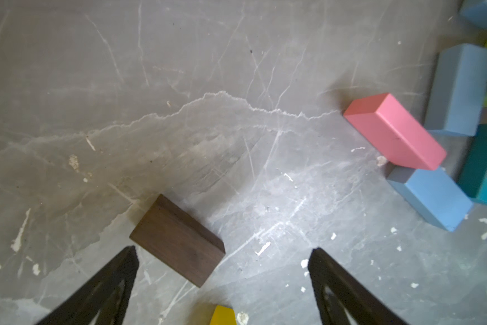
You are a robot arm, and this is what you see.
Prompt: Could you tell me the width of the pink block in centimetres?
Response: 3 cm

